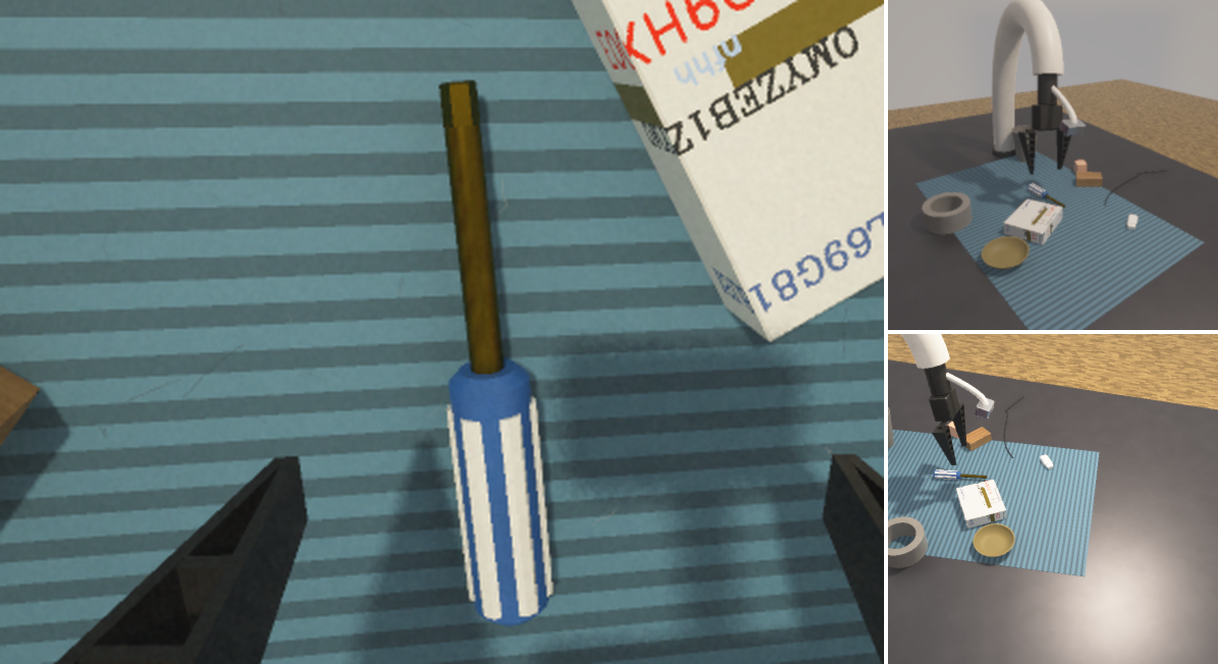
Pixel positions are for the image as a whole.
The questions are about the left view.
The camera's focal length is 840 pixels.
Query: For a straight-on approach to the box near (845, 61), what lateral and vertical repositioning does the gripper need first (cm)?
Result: 6.4 cm right, then 5.6 cm up
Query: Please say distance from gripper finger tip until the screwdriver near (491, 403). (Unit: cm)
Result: 7.0 cm
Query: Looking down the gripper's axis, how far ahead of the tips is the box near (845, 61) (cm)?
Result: 7.8 cm
